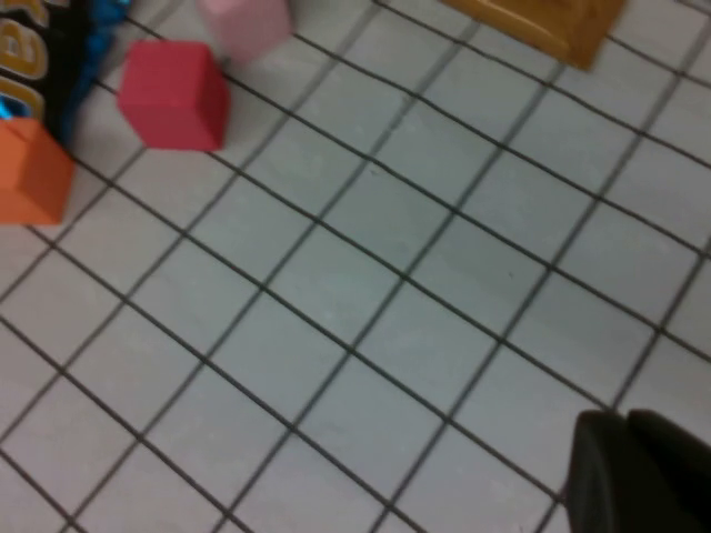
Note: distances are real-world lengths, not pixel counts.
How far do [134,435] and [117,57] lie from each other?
0.651ft

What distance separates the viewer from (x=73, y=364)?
0.287 metres

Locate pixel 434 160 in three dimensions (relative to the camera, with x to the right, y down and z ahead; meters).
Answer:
(0.038, -0.057, 0.314)

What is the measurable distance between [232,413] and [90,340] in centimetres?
7.2

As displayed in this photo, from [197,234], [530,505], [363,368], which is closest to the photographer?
[530,505]

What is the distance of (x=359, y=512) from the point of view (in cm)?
25.5

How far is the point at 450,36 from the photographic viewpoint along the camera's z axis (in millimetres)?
340

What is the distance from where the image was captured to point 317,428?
269mm

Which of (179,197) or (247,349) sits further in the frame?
(179,197)

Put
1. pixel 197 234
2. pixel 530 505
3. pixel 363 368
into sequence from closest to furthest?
pixel 530 505, pixel 363 368, pixel 197 234

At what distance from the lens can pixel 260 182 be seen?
315mm

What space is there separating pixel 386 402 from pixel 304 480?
0.143 ft

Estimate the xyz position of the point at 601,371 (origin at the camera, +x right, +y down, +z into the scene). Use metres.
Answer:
(0.099, 0.036, 0.271)

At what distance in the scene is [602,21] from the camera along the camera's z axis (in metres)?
0.328

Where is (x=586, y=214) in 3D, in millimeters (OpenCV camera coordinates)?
(103, -29, 297)

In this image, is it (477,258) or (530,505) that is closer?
(530,505)

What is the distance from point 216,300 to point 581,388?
15.6 centimetres

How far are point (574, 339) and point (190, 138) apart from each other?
0.631 feet

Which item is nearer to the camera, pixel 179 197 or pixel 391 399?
pixel 391 399

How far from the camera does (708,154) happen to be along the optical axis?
304 mm

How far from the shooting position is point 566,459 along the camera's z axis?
0.258 m

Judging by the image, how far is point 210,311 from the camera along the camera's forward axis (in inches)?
11.49
